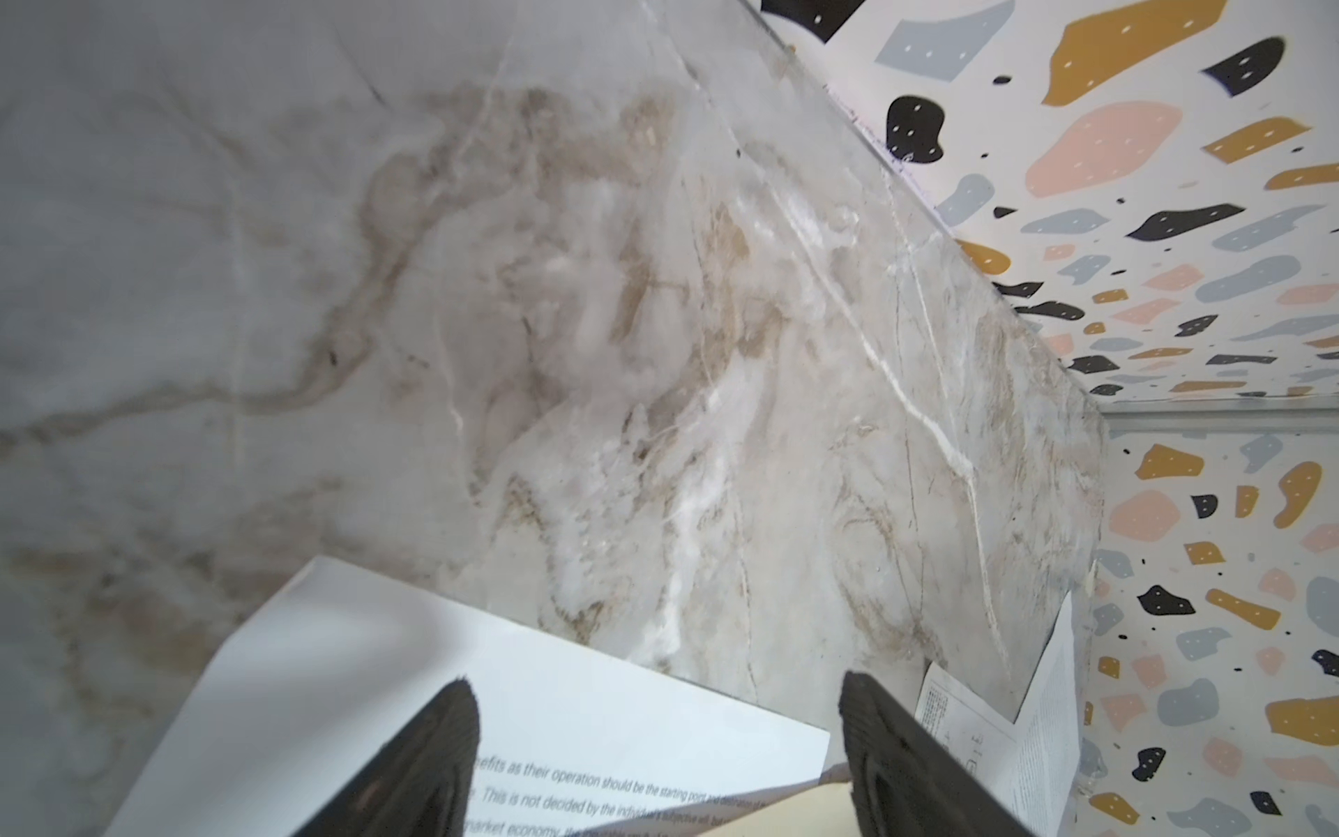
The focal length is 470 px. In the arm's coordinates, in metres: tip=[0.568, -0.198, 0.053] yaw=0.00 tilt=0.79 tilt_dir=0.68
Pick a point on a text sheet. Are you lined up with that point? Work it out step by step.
Text sheet: at (550, 695)
Going straight down, the gripper lands at: (566, 645)
Offset right in the picture ≈ -0.005 m
Offset up in the picture ≈ -0.011 m
Picture right, in the arm's axes = (cos(yaw), sin(yaw)) = (cos(0.00), sin(0.00)) = (1.000, 0.000)
Picture up, in the arm's axes = (-sin(yaw), cos(yaw)) = (0.000, 1.000)
Move = offset right * picture right + offset up * picture up = -0.005 * (1.000, 0.000) + (-0.011) * (0.000, 1.000) = (-0.005, -0.011) m
Target = tip + move = (0.568, -0.198) + (-0.005, -0.011) = (0.563, -0.209) m
Distance to move = sqrt((-0.005)^2 + (-0.011)^2) = 0.012 m
Lined up (within 0.02 m)? 0.012 < 0.02, so yes
